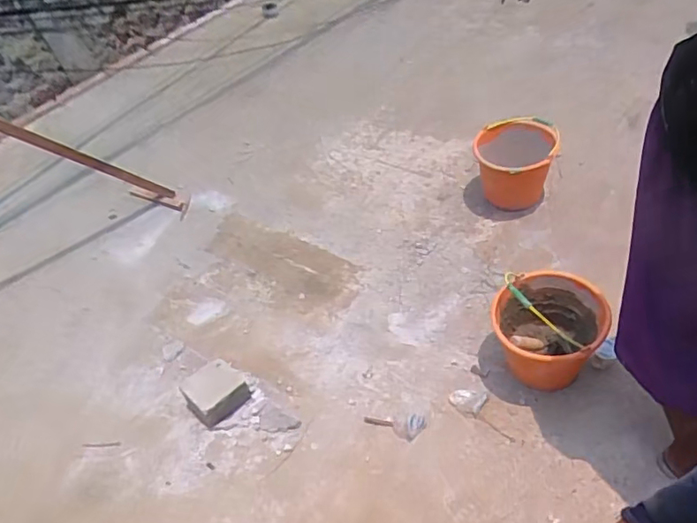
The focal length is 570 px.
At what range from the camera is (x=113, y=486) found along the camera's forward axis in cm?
150.3

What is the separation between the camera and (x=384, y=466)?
1.398 metres

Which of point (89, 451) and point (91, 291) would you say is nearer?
point (89, 451)

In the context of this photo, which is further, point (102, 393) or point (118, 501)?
point (102, 393)

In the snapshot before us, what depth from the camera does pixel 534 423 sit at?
55.72 inches

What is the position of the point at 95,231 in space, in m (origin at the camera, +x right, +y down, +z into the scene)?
(-0.918, -0.107, 2.318)

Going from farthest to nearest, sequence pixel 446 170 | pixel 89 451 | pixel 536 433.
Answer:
pixel 446 170 > pixel 89 451 > pixel 536 433

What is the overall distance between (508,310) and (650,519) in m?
1.096

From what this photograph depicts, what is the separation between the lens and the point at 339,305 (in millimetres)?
1838

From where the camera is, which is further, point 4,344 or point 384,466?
point 4,344

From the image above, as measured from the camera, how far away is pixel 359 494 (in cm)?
135.2

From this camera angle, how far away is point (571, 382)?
4.799 ft

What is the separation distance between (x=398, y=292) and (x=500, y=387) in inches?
18.77

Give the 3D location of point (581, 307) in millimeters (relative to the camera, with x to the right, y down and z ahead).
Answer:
(656, 128, 1518)

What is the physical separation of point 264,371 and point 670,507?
52.78 inches

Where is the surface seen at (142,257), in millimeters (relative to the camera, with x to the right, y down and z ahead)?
(-677, -9, 2071)

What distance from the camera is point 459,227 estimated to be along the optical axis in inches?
79.69

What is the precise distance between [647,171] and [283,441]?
3.559 ft

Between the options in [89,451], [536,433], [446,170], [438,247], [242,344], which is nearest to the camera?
[536,433]

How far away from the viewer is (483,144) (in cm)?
200.8

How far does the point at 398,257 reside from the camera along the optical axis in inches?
76.08

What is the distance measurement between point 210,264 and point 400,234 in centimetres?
65.0

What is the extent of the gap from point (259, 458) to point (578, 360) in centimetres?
84.0
